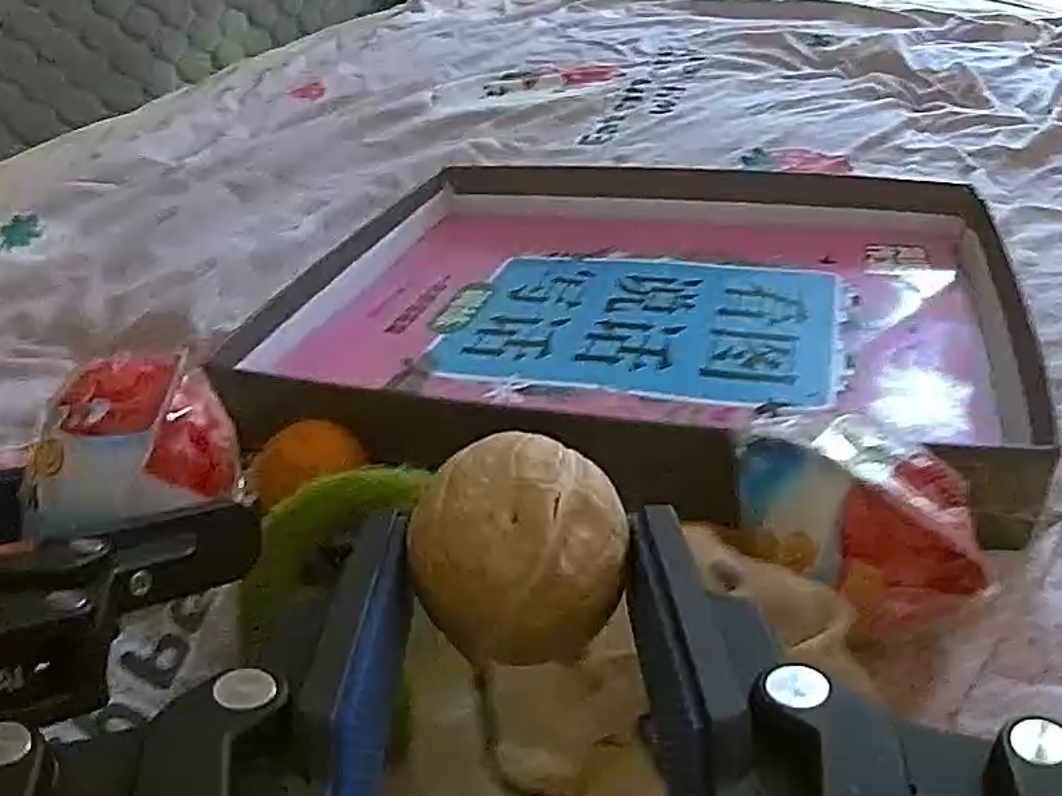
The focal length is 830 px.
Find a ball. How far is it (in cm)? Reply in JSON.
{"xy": [520, 528], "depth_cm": 10.6}
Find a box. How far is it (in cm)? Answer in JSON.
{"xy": [624, 316], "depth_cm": 35.8}
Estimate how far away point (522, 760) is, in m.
0.137
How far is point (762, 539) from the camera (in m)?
0.193
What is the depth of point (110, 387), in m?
0.169
